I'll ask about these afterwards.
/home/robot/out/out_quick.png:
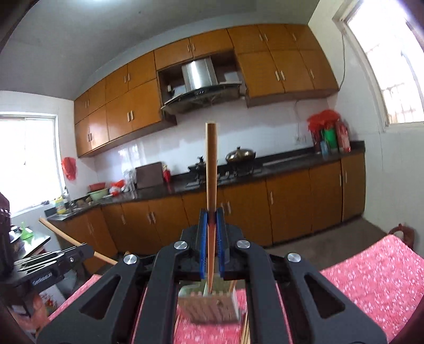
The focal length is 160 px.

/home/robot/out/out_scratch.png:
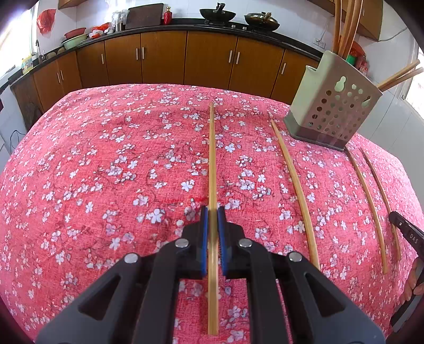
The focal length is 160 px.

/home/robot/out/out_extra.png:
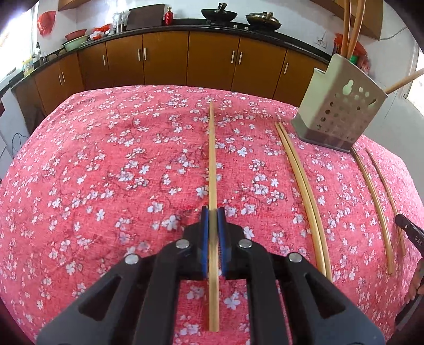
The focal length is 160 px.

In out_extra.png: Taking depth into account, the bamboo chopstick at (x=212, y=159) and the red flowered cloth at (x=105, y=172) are 0.11 m apart.
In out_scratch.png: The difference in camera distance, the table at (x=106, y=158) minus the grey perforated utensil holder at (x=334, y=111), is -0.02 m.
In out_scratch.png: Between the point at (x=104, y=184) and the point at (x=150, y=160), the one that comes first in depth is the point at (x=104, y=184).
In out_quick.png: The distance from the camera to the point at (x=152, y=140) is 2.05 m.
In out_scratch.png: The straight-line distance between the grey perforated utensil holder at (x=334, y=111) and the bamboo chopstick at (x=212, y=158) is 0.19 m.
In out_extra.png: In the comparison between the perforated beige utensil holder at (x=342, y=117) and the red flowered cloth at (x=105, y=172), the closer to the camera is the red flowered cloth.
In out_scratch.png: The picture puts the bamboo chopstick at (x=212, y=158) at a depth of 0.16 m.
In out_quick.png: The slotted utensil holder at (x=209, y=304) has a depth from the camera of 0.25 m.
